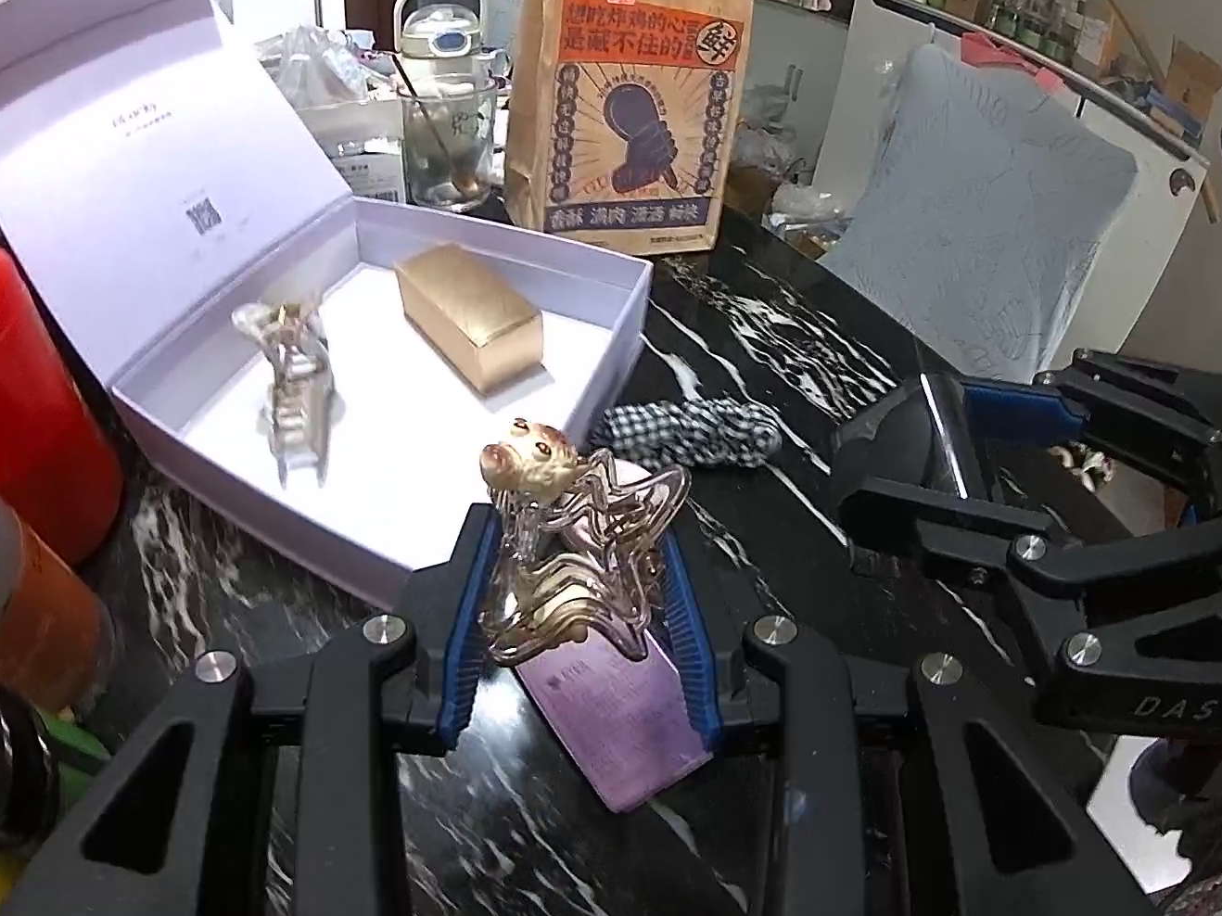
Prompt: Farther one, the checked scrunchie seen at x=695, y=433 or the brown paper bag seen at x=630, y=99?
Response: the brown paper bag

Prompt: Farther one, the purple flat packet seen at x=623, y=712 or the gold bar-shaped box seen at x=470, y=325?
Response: the gold bar-shaped box

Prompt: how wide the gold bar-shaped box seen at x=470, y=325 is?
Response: 5.7 centimeters

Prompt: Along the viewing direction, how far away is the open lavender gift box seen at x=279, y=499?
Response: 19.2 centimeters

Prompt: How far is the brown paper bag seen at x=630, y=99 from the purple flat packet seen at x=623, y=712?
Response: 35.4 centimeters

